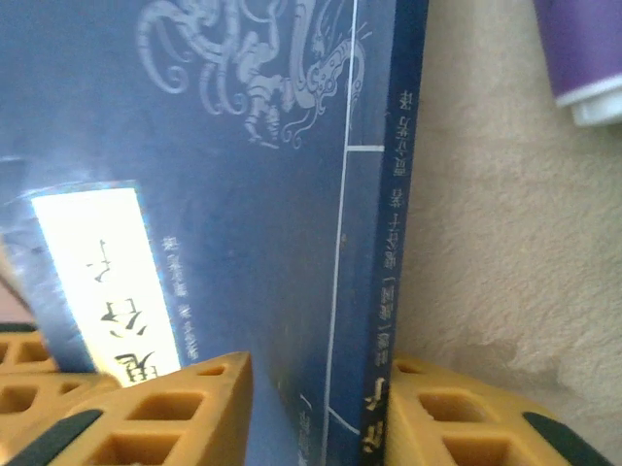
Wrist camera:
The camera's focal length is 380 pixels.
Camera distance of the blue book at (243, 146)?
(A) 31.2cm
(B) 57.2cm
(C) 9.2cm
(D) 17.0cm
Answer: C
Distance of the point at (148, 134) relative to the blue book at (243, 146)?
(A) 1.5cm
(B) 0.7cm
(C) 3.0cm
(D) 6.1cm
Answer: C
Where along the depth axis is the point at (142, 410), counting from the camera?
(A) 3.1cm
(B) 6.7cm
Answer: B
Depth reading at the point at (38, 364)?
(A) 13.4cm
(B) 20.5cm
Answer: A
